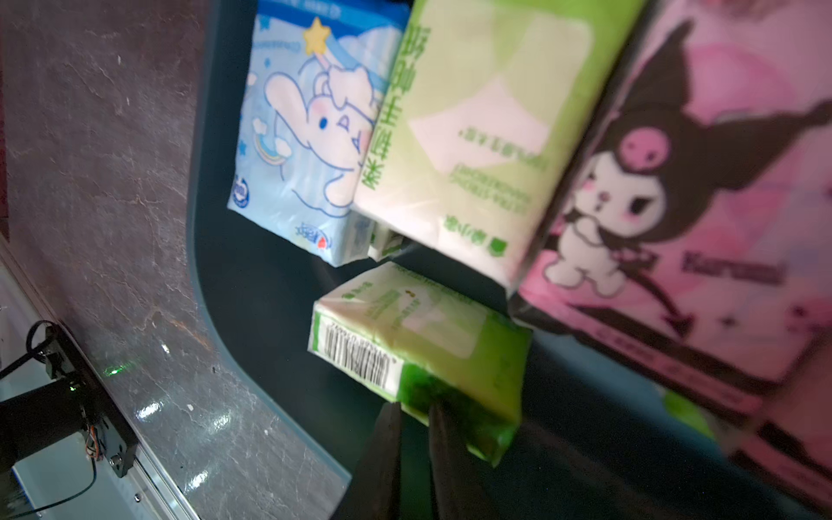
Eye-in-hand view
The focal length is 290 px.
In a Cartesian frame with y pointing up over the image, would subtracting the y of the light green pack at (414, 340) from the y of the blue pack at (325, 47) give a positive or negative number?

positive

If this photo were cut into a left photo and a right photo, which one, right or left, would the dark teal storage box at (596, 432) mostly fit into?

right

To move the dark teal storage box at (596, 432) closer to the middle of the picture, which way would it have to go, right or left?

left

